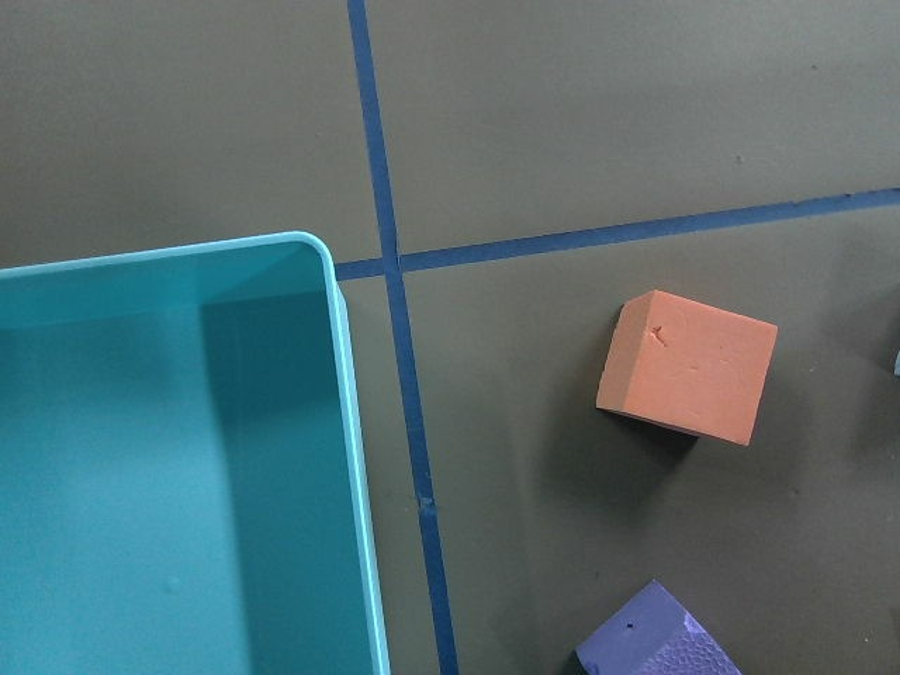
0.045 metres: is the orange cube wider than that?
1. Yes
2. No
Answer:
1. Yes
